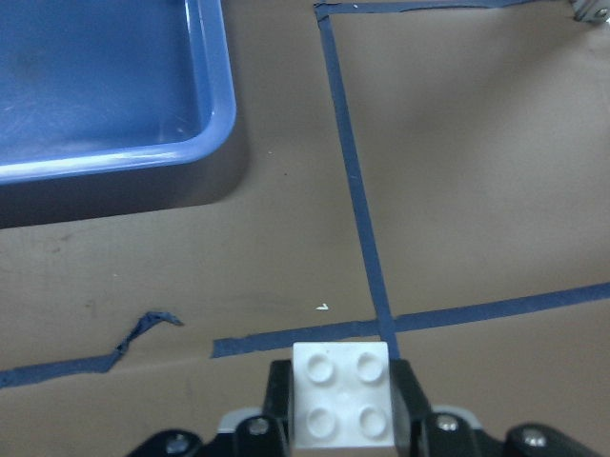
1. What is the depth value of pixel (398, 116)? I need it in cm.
about 31.7 centimeters
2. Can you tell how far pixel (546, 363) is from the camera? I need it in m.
about 0.273 meters
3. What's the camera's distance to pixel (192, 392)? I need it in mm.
about 248 millimeters
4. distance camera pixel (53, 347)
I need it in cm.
about 24.8 centimeters
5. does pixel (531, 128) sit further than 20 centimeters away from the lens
yep
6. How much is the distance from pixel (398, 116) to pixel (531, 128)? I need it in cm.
about 10.0 centimeters
